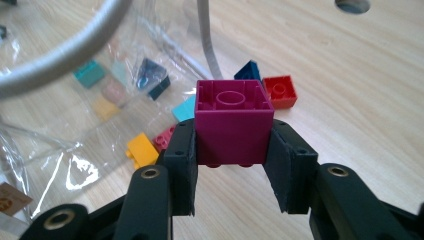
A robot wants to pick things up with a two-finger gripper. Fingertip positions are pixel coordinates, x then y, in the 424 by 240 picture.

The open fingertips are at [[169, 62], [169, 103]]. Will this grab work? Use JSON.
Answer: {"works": false, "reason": "slips"}

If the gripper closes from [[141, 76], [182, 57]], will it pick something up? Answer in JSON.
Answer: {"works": false, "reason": "slips"}

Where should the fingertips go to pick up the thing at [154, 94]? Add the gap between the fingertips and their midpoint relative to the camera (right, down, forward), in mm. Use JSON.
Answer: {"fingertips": [[133, 93], [177, 74]], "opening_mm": 57, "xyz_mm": [-68, -44, 264]}

